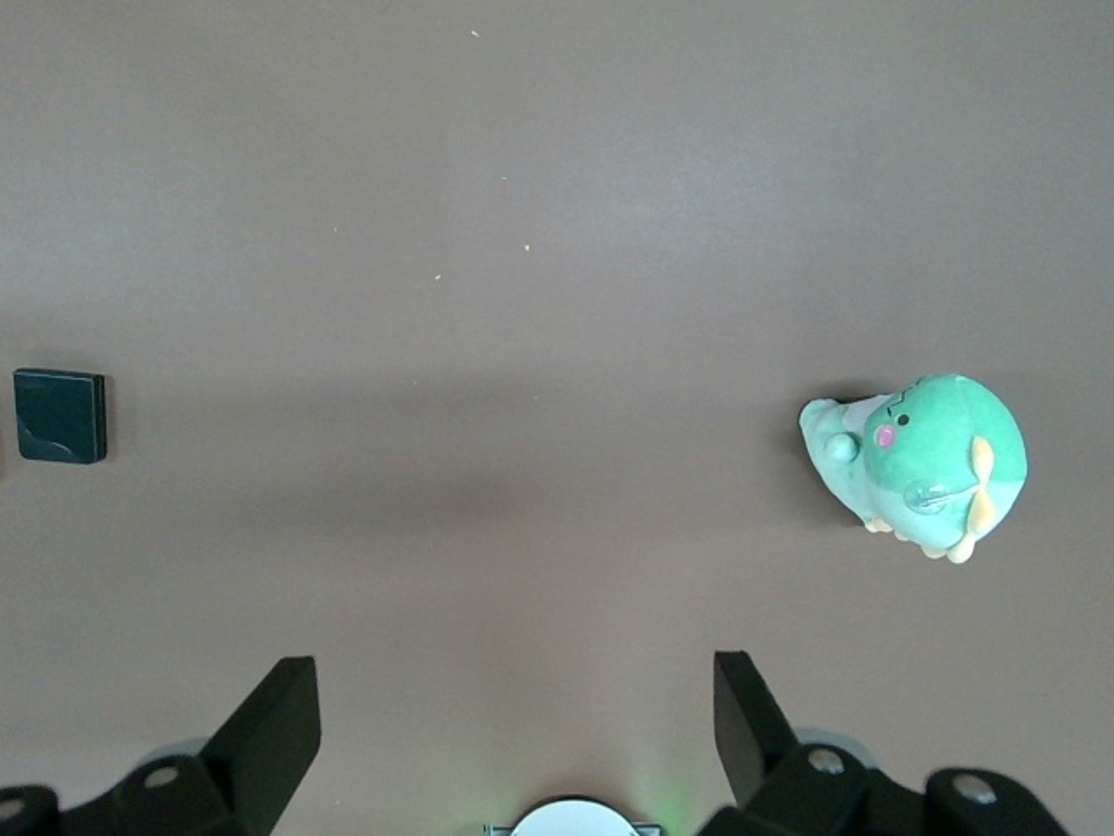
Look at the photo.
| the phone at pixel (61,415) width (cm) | 7.8 |
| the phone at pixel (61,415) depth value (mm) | 610 |
